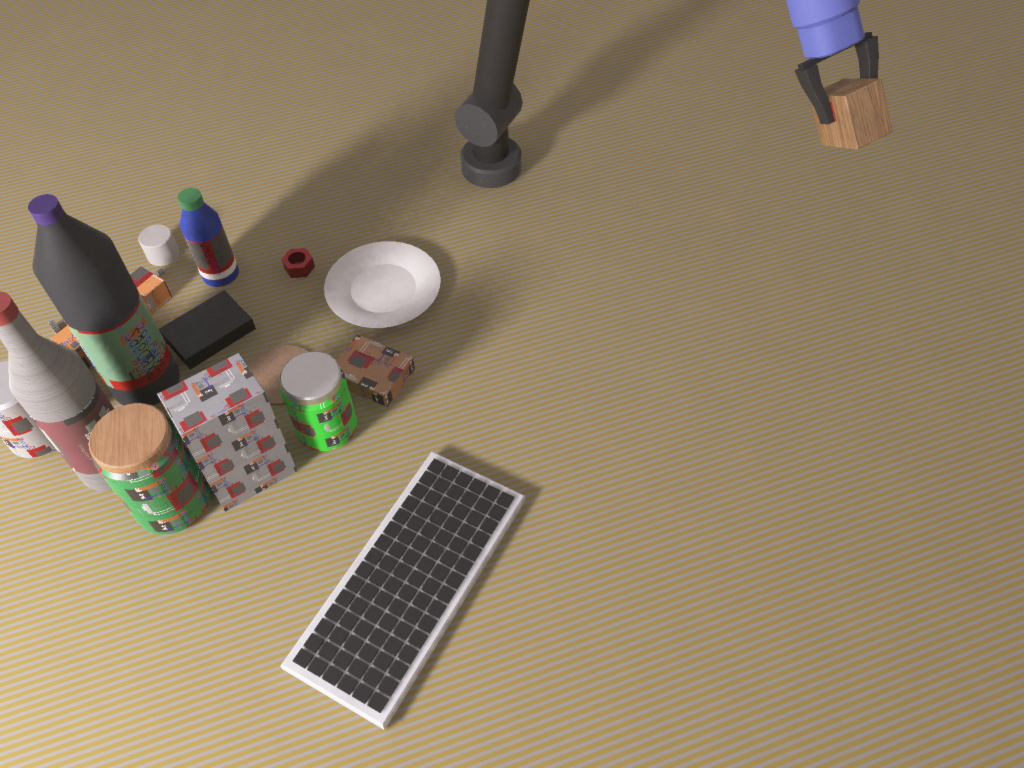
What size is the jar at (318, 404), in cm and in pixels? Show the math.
True span: about 12.5 cm
Edges: (304, 353), (331, 449)
Span in the image = sqrt((331 - 304)^2 + (449 - 353)^2) = 100 px
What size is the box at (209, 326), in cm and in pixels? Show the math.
True span: about 10.3 cm
Edges: (173, 349), (240, 308)
Span in the image = sqrt((240 - 173)^2 + (349 - 308)^2) = 79 px
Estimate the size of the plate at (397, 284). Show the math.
True span: about 16.1 cm
Edges: (324, 284), (439, 284)
Span in the image = 439 - 324 = 115 px
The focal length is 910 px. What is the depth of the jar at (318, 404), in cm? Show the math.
Depth = focal length * true span / span in the image = 910 * 12.5 / 100 = 113.8 cm
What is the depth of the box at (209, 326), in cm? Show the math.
Depth = focal length * true span / span in the image = 910 * 10.3 / 79 = 118.6 cm
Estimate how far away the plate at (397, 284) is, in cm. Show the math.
Depth = focal length * true span / span in the image = 910 * 16.1 / 115 = 127.4 cm
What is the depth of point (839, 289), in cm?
126.8
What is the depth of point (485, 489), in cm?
107.3
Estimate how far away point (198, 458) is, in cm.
98.6
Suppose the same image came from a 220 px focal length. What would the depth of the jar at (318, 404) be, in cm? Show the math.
Depth = focal length * true span / span in the image = 220 * 12.5 / 100 = 27.5 cm
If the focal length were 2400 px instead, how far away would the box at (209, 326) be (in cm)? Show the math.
Depth = focal length * true span / span in the image = 2400 * 10.3 / 79 = 312.9 cm
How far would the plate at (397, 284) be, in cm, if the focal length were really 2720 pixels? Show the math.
Depth = focal length * true span / span in the image = 2720 * 16.1 / 115 = 380.8 cm
